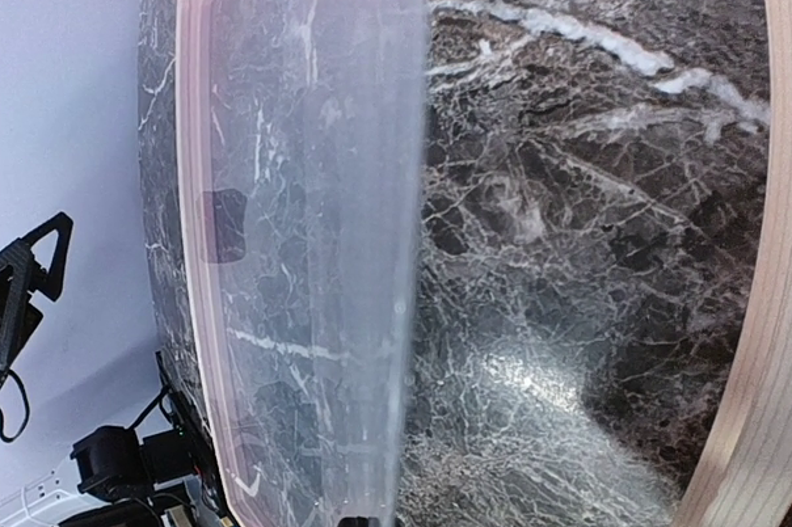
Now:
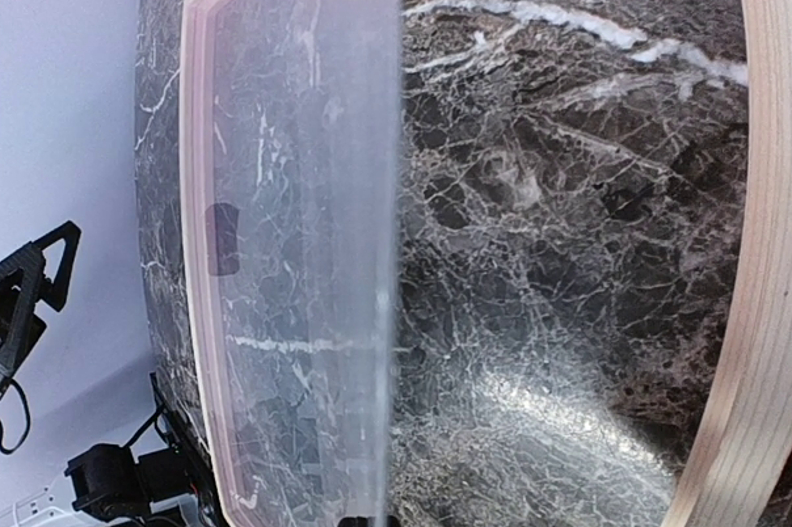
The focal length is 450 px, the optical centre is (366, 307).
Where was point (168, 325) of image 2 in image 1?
[172, 309]
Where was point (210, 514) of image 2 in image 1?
[213, 496]
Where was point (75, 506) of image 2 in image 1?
[80, 489]
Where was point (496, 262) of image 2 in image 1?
[493, 295]
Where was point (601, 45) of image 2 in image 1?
[620, 68]
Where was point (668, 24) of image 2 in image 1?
[699, 51]
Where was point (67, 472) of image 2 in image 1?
[73, 455]
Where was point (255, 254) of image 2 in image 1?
[253, 252]
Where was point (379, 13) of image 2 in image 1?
[378, 11]
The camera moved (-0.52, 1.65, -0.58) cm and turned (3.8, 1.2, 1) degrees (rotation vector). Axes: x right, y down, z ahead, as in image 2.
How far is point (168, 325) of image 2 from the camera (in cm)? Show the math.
In image 1: (172, 309)
Lens distortion: too large to triangulate
Estimated depth ≈ 48.6 cm
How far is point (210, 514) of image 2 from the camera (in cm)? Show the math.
In image 1: (213, 496)
Lens distortion: too large to triangulate
Estimated depth ≈ 46.5 cm
